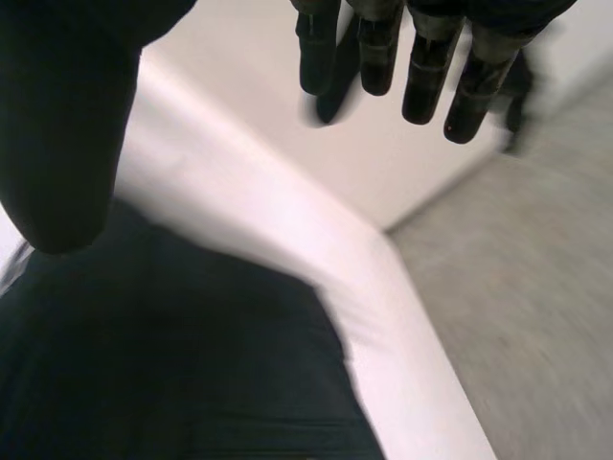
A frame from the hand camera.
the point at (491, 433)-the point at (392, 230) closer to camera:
the point at (491, 433)
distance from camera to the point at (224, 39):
22.9 in
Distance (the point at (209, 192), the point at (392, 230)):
22.4 in
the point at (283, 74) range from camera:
24.9 in
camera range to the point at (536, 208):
27.5 in
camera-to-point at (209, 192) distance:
17.8 in
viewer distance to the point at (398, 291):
28.2 in
